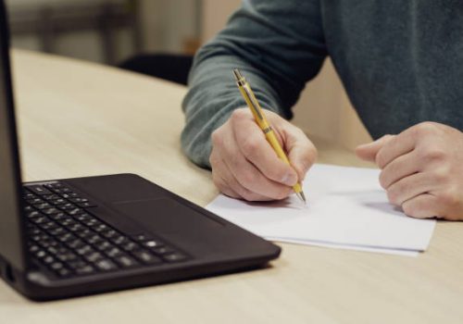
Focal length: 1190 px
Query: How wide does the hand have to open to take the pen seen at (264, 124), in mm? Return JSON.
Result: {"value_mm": 9}
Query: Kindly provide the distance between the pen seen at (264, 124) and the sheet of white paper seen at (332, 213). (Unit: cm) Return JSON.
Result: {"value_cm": 11.0}
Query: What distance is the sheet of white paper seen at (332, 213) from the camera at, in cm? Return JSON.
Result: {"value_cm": 113.4}
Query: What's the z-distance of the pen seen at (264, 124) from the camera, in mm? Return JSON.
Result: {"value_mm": 1159}
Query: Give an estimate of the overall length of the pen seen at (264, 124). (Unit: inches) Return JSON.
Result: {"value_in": 5.9}
